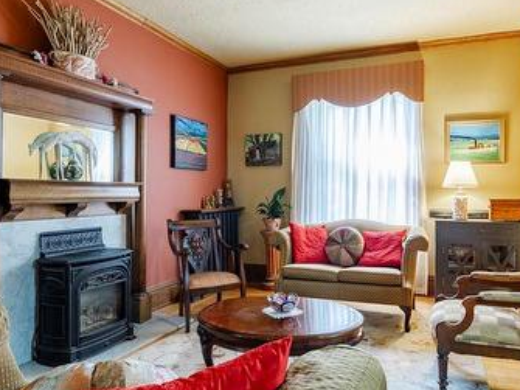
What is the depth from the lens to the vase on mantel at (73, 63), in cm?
285.2
